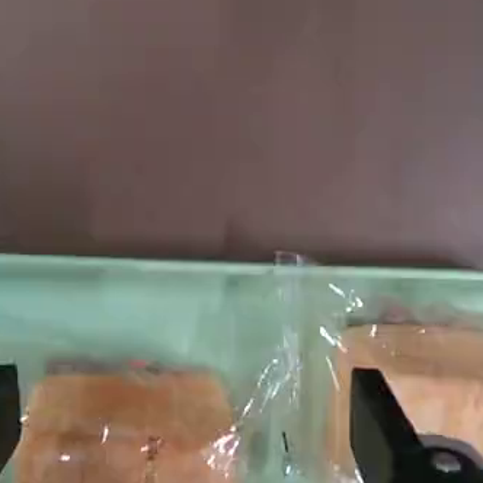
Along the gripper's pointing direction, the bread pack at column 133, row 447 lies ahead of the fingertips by 1.6 cm.
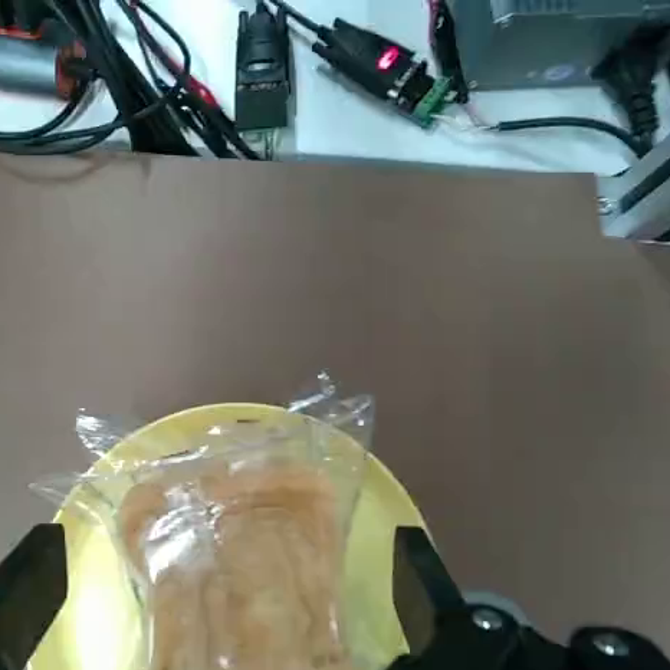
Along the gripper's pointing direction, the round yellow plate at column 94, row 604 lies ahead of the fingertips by 9.4 cm.
